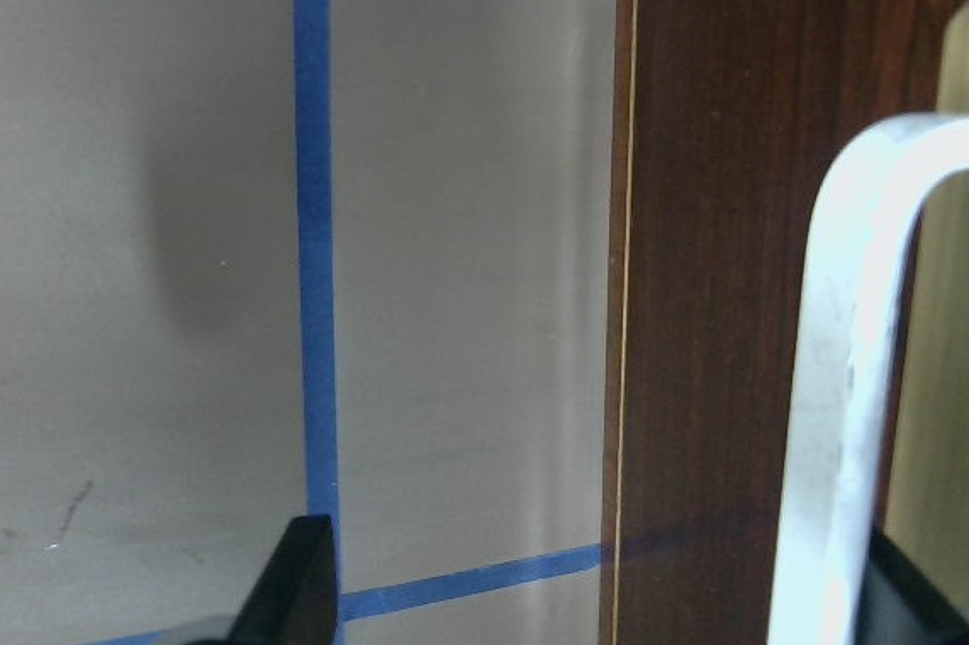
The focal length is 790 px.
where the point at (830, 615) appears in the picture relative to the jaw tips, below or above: below
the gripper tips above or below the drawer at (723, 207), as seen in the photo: below
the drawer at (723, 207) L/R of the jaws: right
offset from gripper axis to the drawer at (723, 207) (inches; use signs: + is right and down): 1.8, -2.4
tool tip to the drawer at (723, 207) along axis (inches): 2.6
